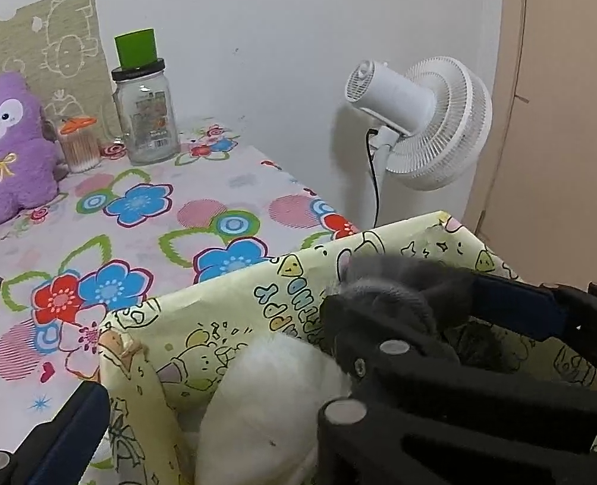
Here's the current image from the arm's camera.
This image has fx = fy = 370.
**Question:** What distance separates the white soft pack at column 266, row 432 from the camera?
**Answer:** It's roughly 12.6 cm from the lens.

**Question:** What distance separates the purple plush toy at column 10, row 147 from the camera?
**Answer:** It's roughly 35.6 cm from the lens.

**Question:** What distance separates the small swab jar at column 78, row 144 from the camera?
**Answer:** It's roughly 44.8 cm from the lens.

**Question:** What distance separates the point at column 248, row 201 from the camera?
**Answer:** It's roughly 39.1 cm from the lens.

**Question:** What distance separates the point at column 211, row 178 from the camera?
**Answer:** It's roughly 43.3 cm from the lens.

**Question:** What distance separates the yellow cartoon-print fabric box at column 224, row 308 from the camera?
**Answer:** It's roughly 15.8 cm from the lens.

